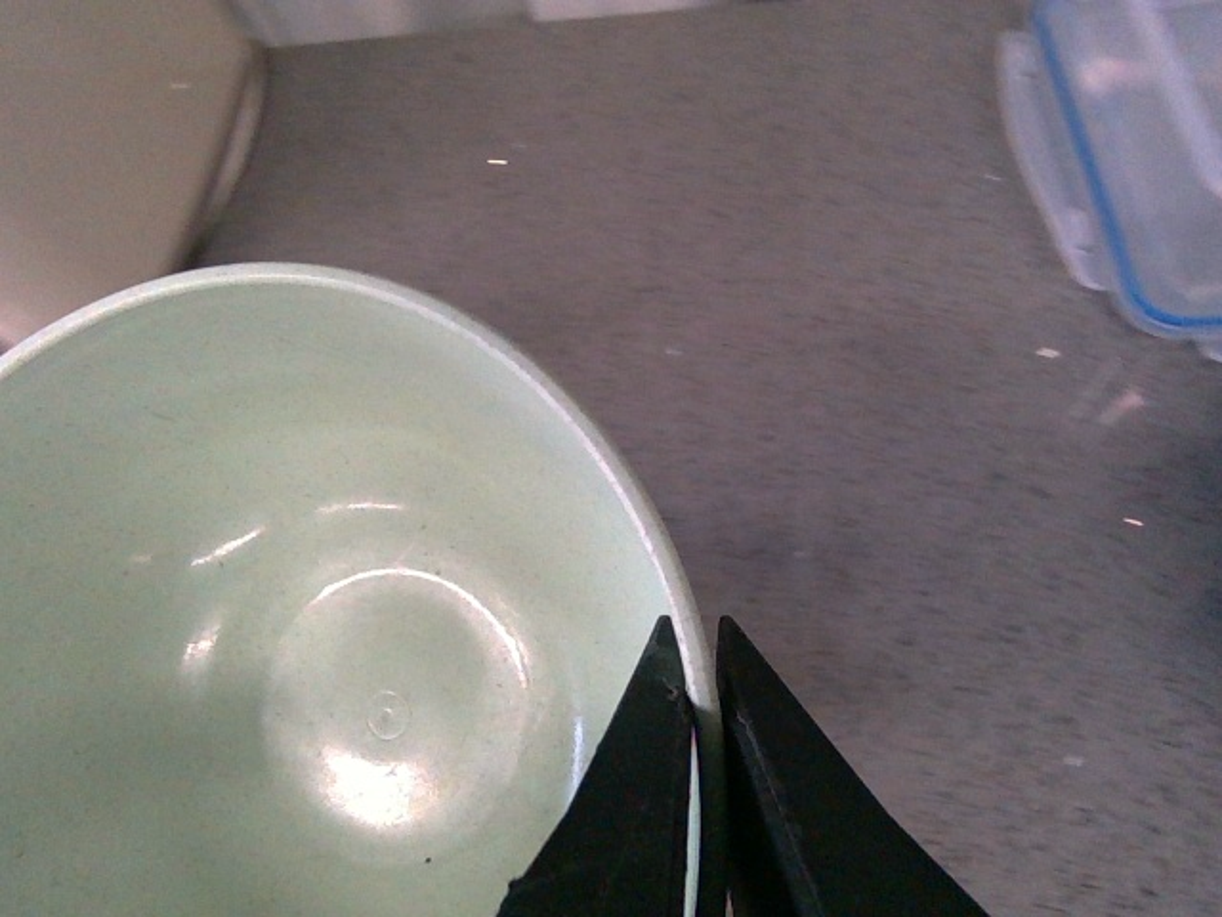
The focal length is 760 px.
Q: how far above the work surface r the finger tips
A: 6.3 inches
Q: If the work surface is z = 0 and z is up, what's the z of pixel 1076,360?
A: 0.0 inches
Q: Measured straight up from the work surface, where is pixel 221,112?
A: 0.9 inches
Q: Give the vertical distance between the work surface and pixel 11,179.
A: 3.8 inches
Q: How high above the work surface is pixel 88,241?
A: 2.4 inches
